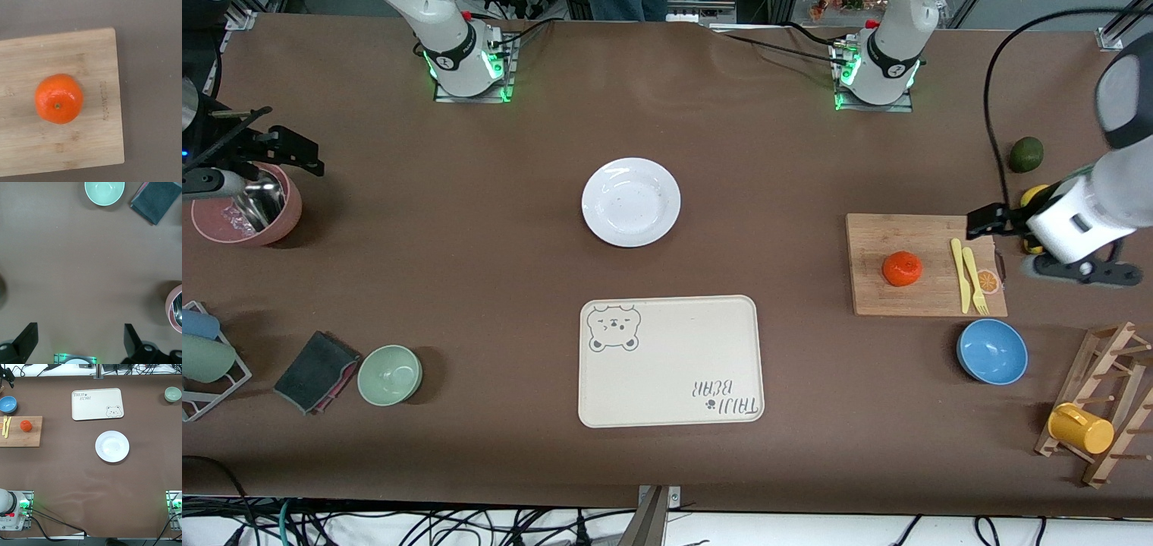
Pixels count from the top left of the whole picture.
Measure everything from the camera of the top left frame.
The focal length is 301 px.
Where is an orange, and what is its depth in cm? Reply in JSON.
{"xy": [59, 97], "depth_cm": 43.1}
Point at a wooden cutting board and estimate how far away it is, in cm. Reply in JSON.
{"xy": [43, 149], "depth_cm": 51.6}
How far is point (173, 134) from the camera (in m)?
0.524
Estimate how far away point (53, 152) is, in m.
0.517
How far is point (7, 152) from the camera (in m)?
0.517
